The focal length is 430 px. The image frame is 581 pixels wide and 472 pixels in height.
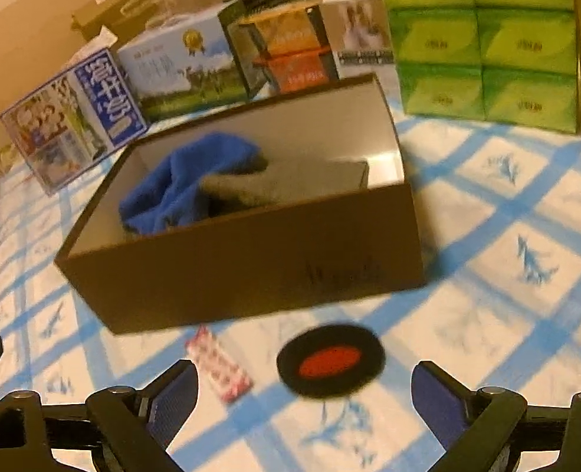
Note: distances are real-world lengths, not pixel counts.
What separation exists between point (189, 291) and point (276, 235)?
0.111m

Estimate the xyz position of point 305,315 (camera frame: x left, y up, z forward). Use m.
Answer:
(-0.014, -0.074, 0.405)

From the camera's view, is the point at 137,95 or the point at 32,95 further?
the point at 137,95

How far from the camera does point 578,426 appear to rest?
6.6 cm

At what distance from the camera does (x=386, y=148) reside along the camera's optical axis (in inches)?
22.06

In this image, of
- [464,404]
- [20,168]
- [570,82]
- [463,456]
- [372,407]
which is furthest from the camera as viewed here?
[20,168]

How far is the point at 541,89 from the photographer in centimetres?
48.1

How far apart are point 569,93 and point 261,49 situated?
56.9cm

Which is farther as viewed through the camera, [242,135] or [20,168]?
[20,168]

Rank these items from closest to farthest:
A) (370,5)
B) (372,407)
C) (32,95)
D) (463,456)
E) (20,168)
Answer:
(463,456)
(372,407)
(370,5)
(32,95)
(20,168)

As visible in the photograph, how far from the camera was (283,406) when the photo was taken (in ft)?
1.104

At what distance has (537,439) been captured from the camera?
78 mm

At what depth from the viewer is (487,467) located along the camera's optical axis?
2.41 inches

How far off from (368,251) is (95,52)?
2.609 ft

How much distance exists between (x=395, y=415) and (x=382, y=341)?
70 mm

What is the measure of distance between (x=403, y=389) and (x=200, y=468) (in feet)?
0.567

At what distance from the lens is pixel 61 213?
783 mm

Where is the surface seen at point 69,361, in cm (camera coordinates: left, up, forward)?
(26.0, -14.3, 45.5)

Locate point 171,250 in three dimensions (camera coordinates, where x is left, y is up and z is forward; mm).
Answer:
(102, -12, 370)

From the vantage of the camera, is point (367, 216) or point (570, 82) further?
point (570, 82)

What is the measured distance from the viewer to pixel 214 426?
1.118 feet

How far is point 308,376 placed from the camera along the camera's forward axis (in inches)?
13.51

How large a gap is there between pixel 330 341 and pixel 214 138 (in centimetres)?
31.1
